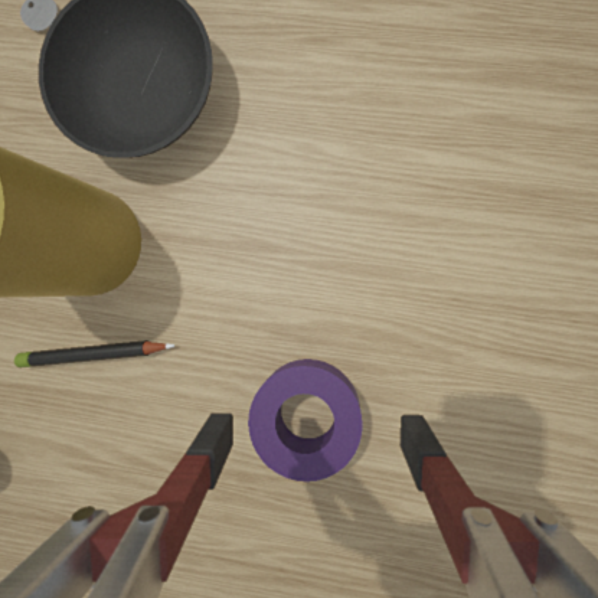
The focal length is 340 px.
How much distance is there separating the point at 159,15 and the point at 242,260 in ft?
0.49

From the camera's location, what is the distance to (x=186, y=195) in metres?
0.21

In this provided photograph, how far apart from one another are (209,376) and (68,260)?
0.10 m

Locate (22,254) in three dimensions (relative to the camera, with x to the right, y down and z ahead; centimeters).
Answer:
(-10.9, -1.8, 14.1)

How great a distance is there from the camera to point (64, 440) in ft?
0.73

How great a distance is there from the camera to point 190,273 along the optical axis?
0.683ft

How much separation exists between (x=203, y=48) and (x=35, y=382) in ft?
0.74

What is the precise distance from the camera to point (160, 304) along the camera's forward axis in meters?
0.21

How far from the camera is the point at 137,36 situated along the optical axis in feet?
0.67

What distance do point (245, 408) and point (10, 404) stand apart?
0.15 m

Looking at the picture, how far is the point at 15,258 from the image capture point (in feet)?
0.46

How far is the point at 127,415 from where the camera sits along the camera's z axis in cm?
21.6

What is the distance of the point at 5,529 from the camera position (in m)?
0.23

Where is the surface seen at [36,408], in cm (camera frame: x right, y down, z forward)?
(-16.2, 6.8, 22.4)
